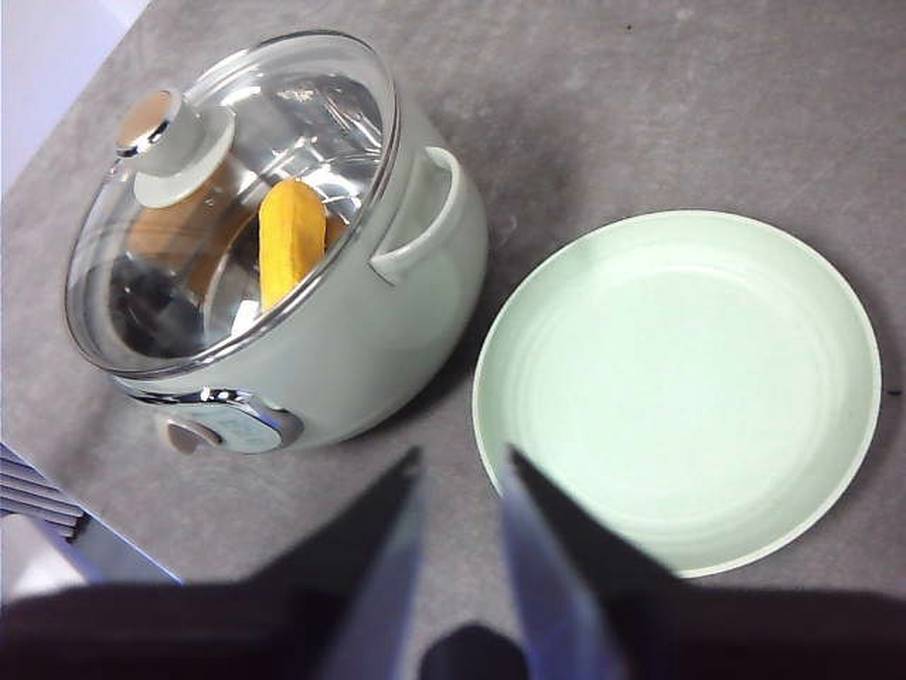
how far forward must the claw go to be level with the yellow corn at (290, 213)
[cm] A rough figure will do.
Still 31 centimetres.

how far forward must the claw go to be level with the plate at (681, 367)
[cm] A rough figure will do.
Still 20 centimetres.

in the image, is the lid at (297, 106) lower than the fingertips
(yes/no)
No.

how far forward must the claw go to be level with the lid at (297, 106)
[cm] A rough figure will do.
Still 34 centimetres.

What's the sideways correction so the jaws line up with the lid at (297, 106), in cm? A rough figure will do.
11 centimetres to the left, approximately.

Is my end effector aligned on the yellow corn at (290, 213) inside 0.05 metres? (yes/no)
no

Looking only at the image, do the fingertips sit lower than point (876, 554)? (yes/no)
No.

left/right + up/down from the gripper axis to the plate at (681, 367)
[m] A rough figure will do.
Go 0.12 metres to the right and 0.07 metres down.

